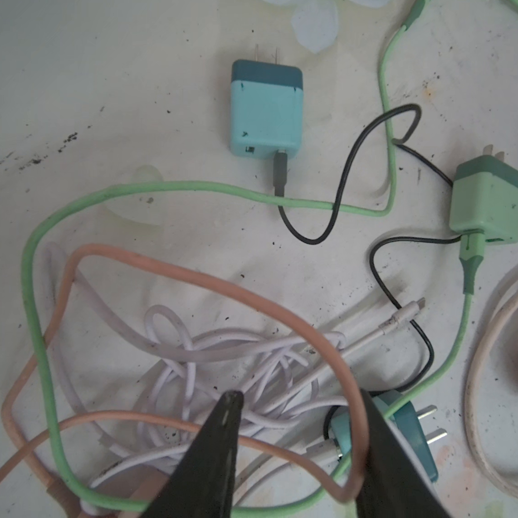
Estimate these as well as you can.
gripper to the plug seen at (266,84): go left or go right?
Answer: Left
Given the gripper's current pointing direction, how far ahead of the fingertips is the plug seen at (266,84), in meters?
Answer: Roughly 0.126 m
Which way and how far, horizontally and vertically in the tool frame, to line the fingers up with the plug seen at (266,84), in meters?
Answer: 0.014 m to the left, 0.082 m up
